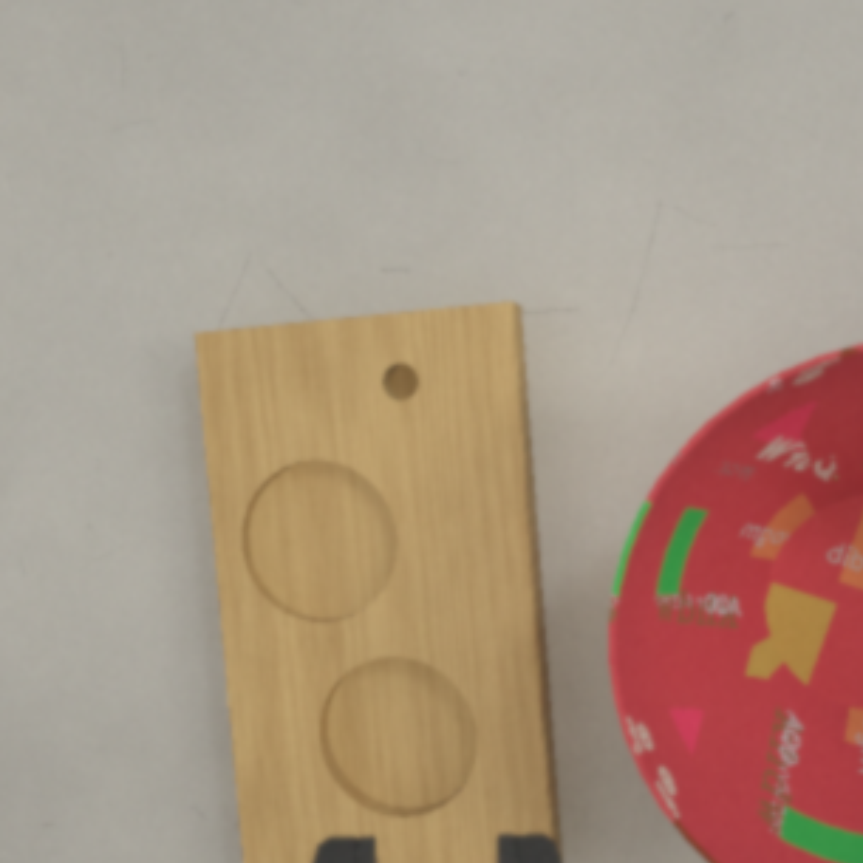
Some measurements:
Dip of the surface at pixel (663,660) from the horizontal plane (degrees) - 60°
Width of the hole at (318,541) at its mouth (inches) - 1 inch
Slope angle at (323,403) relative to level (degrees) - 0°
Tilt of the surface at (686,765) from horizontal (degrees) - 63°
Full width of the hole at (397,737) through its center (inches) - 1 inch
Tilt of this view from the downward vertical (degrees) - 13°
